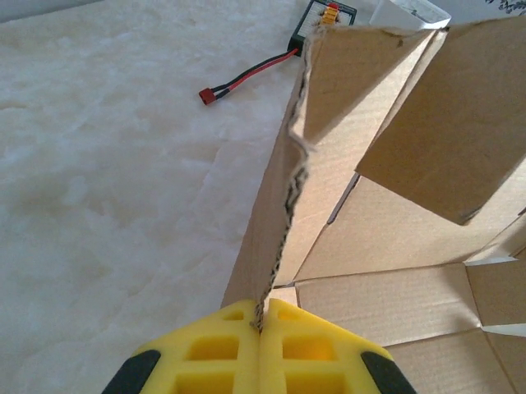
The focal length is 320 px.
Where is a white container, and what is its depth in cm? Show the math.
Position in the image: (403, 14)
Edges: (372, 15), (449, 15)
Apparent span = 449 − 372 = 77 px
Actual span ≈ 11.0 cm
Distance = focal length × actual span ÷ apparent span = 320 × 11.0 ÷ 77 = 45.7 cm
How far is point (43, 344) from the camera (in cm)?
17.8
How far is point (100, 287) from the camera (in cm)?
20.1
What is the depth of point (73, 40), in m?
0.33
